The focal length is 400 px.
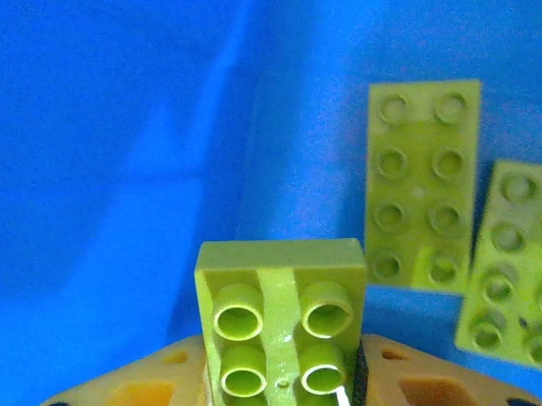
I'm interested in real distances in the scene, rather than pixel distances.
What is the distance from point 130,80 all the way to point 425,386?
8.9 cm

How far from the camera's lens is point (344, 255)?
75 mm

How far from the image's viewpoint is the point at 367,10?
136mm

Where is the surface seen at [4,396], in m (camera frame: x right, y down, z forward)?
(-0.054, 0.040, 0.082)

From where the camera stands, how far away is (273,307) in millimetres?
76

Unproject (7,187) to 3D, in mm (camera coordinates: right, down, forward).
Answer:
(-47, -3, 71)

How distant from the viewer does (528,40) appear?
122mm

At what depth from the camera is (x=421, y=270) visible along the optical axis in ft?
0.41

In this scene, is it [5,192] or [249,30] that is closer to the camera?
[5,192]

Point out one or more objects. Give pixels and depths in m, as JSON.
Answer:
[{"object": "lime green lego", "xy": [282, 335], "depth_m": 0.078}, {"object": "compartment floor", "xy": [112, 167], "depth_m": 0.094}]

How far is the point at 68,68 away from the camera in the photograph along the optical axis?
0.08 meters

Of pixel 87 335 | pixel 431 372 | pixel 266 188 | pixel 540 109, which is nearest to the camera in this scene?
pixel 431 372

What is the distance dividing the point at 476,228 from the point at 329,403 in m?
0.08

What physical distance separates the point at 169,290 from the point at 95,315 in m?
0.03

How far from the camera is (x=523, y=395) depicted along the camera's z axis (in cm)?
6.2

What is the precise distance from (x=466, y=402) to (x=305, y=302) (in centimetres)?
3.0

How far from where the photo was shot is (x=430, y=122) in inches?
4.65

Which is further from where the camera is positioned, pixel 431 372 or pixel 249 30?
pixel 249 30
